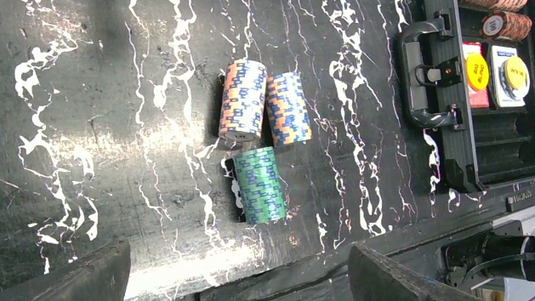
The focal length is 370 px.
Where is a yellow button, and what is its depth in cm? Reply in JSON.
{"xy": [476, 65], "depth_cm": 49.0}
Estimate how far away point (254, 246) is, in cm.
37.4
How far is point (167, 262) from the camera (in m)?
0.33
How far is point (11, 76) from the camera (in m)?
0.28
